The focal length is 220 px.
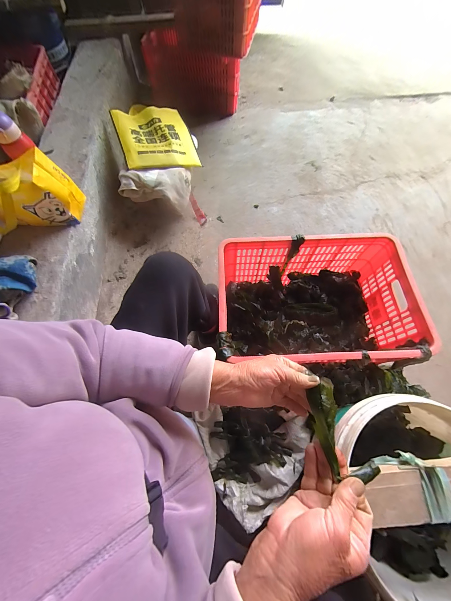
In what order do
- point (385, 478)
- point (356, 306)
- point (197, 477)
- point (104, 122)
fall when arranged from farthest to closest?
point (104, 122), point (356, 306), point (385, 478), point (197, 477)

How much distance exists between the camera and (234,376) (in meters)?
0.287

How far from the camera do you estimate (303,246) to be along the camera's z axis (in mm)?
670

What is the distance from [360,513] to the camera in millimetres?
229

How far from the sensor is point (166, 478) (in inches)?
10.94

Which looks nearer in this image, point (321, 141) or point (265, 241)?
point (265, 241)

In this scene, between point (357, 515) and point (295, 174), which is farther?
point (295, 174)

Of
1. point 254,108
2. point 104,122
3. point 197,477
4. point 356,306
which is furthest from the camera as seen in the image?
point 254,108

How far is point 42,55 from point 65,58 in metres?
0.134

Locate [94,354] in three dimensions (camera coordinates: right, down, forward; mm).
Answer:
(-162, 67, 275)

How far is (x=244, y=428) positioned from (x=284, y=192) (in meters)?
1.051

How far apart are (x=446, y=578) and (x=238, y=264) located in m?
0.794

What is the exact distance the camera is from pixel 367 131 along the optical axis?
1294 millimetres

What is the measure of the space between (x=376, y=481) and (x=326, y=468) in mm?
137

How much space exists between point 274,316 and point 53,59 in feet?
5.457

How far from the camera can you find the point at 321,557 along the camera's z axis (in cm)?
19.1

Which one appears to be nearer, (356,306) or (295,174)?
(356,306)

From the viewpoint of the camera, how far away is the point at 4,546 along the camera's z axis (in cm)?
11.4

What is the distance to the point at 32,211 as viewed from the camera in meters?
0.641

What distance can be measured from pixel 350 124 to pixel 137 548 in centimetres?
188.7

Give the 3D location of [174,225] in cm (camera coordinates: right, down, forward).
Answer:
(-23.7, -35.0, 102.7)

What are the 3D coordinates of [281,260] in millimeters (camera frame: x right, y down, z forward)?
(186, -132, 735)

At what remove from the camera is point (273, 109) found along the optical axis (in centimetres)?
142.5
